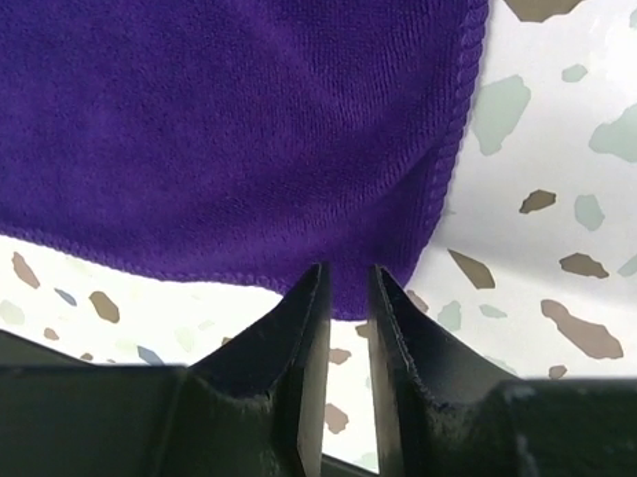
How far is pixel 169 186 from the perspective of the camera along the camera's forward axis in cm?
18.3

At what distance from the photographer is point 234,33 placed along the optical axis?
14.1cm

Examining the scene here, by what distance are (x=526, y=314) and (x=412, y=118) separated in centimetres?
7.5

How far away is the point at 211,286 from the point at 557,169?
0.133 meters

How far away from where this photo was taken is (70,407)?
34 millimetres

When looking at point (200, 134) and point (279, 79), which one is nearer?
point (279, 79)

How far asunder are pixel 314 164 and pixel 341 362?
90 mm

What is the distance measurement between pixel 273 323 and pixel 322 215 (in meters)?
0.066

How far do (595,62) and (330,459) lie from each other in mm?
209

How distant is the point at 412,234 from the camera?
0.157 meters

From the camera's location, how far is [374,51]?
0.131 m

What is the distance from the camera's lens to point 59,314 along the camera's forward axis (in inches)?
10.31

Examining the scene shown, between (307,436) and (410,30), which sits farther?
(410,30)

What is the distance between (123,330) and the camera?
252 mm

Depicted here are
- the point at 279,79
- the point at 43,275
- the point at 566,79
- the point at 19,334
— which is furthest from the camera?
the point at 19,334

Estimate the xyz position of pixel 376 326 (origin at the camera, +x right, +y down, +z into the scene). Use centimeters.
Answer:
(1.1, 1.7, 10.7)

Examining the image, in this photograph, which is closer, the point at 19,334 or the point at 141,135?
the point at 141,135

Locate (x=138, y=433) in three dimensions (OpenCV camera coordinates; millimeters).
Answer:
(-10, 11, 32)

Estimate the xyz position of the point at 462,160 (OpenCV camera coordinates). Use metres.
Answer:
(0.039, -0.021, 0.143)

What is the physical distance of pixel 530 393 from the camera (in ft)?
0.105

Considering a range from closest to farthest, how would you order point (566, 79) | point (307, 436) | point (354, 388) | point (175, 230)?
1. point (307, 436)
2. point (566, 79)
3. point (175, 230)
4. point (354, 388)

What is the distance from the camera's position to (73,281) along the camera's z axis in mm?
241

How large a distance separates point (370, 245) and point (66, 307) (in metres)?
0.162
